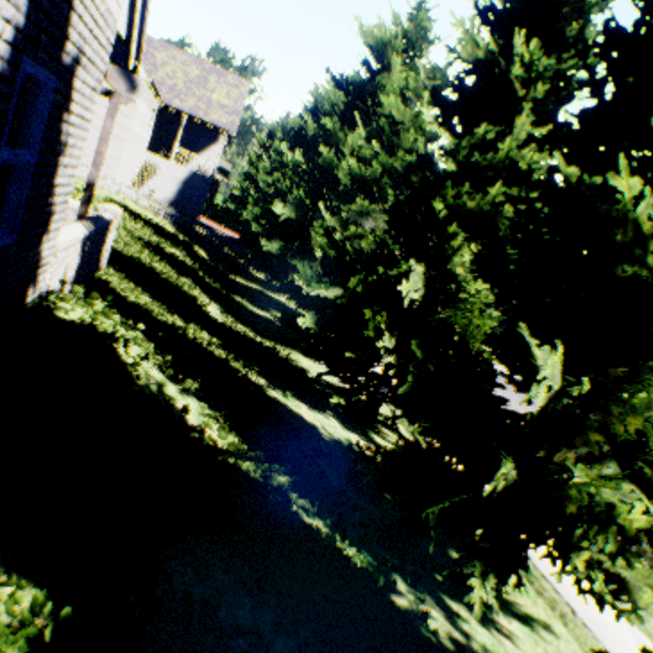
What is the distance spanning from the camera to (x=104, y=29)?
654 cm

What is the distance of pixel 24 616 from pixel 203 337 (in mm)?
9927

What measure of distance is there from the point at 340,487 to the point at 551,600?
346cm

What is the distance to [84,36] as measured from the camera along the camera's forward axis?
19.2 ft

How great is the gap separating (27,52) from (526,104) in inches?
371

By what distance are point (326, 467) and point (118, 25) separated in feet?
21.2

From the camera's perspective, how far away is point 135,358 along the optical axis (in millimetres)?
7085

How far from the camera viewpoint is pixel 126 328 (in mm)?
8178

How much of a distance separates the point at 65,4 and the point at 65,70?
0.70 metres

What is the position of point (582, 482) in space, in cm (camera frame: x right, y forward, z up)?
(241, 546, -149)

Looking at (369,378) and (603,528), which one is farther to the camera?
(369,378)

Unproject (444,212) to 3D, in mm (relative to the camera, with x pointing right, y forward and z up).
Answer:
(2185, 11066, 2110)

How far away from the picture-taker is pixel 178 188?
41550mm

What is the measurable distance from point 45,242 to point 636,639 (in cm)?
958

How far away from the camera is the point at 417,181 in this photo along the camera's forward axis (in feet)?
37.5

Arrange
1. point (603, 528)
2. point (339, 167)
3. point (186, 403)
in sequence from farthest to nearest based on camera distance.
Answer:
point (339, 167) → point (186, 403) → point (603, 528)

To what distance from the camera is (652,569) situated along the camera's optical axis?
20.4 feet

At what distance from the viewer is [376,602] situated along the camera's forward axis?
17.0ft

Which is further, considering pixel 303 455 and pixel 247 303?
pixel 247 303

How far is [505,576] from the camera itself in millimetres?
6176

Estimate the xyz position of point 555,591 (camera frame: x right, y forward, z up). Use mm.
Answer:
(3407, 8478, -3981)

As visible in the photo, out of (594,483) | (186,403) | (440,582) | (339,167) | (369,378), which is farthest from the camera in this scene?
(339,167)

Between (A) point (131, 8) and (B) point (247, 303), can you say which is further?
(B) point (247, 303)
